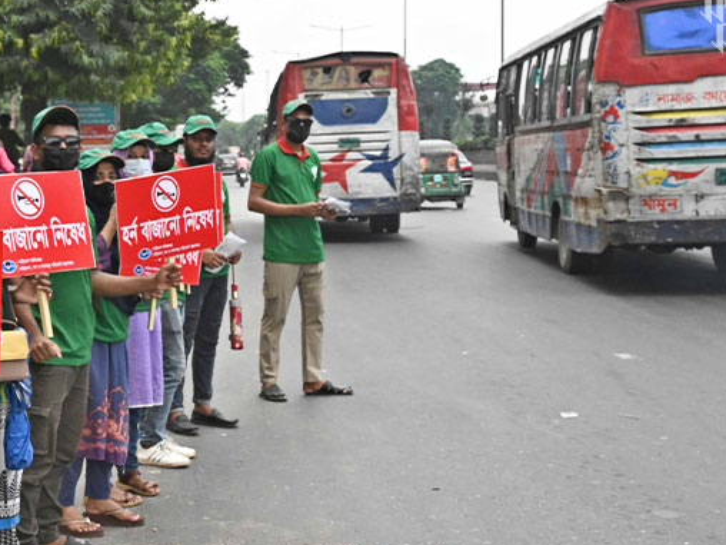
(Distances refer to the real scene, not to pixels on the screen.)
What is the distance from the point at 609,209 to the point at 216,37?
19210 mm

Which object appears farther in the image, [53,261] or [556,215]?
[556,215]

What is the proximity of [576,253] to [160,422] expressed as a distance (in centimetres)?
1012

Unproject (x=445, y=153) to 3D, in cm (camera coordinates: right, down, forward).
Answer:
(197, -287, 3181)

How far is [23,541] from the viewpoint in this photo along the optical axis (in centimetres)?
502

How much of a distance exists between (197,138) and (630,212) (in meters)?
7.48

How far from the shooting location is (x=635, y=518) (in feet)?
19.7

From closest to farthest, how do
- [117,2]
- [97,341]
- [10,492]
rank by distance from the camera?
[10,492], [97,341], [117,2]

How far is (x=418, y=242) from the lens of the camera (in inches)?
859

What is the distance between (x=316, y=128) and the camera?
21879 millimetres

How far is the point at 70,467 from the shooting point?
5.49 m

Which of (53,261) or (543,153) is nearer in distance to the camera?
(53,261)

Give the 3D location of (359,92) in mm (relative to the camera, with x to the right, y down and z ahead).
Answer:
(-67, -3079, 22335)

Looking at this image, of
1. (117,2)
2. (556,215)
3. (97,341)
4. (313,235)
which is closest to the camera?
(97,341)

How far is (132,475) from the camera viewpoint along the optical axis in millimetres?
6422

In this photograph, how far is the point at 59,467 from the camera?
5231mm

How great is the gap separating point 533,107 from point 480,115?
4423cm

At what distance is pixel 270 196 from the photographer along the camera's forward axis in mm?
8902

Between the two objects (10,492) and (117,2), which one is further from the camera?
(117,2)

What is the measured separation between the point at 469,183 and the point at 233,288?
29388 millimetres

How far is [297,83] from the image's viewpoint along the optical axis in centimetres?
2237

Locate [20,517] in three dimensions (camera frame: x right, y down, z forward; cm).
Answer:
(-134, 96, 502)

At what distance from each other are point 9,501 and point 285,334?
7666 millimetres
